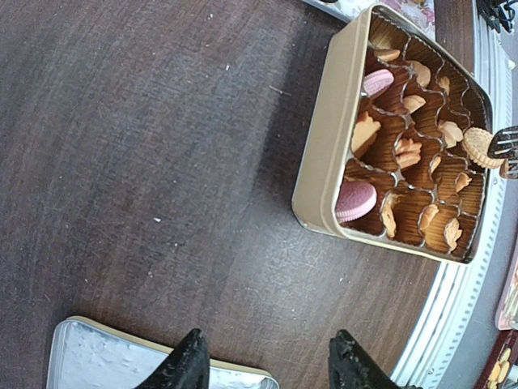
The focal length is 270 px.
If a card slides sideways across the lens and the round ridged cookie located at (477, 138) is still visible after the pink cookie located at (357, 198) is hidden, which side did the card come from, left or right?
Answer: left
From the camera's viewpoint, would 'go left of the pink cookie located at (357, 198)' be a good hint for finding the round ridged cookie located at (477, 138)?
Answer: no
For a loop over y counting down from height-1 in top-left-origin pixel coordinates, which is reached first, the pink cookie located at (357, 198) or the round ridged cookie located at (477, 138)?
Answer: the pink cookie
